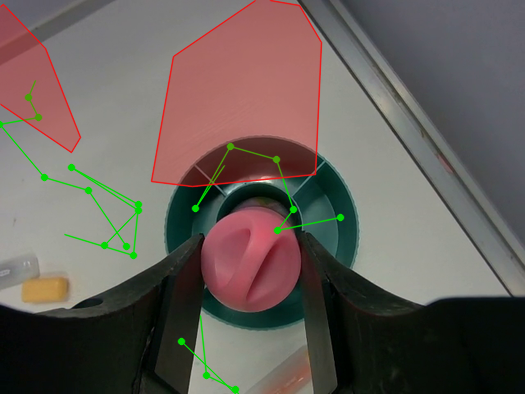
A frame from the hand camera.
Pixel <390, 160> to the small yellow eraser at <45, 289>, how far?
38 cm

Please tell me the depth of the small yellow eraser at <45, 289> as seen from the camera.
32 cm

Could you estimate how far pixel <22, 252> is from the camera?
34 cm

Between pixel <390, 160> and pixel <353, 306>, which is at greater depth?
pixel <390, 160>

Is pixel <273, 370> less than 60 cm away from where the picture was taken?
yes

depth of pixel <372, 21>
39 cm

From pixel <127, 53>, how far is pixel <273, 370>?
39 cm

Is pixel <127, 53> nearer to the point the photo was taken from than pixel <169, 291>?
no

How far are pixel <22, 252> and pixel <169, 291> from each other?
35 cm

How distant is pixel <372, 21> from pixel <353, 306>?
41 cm

